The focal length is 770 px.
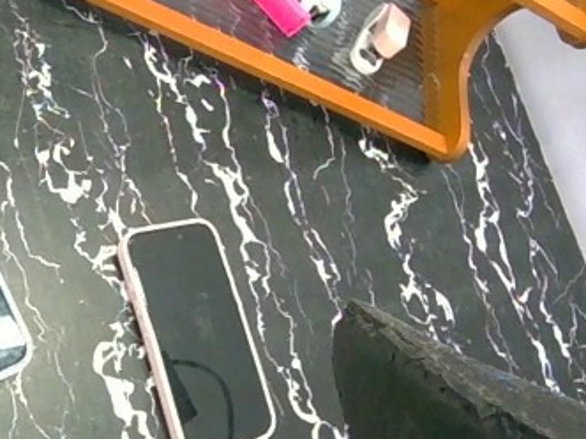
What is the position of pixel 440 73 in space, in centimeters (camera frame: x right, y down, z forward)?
(12.6, -13.1, 72.9)

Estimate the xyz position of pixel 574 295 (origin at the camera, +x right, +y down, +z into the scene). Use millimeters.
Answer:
(254, 71, 785)

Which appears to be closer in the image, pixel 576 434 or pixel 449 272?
pixel 576 434

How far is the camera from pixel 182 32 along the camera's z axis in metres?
0.56

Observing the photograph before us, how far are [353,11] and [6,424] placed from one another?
1.489 feet

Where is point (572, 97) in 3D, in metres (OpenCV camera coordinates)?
(0.272, -0.122, 0.848)

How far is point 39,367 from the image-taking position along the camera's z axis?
42.6 centimetres

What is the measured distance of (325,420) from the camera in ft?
1.80

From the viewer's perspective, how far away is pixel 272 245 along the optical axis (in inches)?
22.48

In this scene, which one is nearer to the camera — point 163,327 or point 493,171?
point 163,327

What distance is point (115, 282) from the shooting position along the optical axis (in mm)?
478

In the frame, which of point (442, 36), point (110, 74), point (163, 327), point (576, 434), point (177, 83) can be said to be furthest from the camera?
point (442, 36)

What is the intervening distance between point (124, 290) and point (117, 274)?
11 mm

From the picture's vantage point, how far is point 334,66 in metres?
0.67

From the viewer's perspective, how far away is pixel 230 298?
20.79 inches

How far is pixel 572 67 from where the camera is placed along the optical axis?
0.84 m

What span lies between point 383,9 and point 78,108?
0.29m

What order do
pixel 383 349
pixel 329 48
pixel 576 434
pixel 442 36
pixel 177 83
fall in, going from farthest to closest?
pixel 442 36 > pixel 329 48 > pixel 177 83 > pixel 383 349 > pixel 576 434

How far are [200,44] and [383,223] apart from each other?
8.32 inches

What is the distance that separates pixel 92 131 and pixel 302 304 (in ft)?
0.65

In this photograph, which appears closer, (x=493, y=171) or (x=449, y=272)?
(x=449, y=272)

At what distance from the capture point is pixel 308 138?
632 mm

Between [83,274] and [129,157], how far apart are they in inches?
3.71
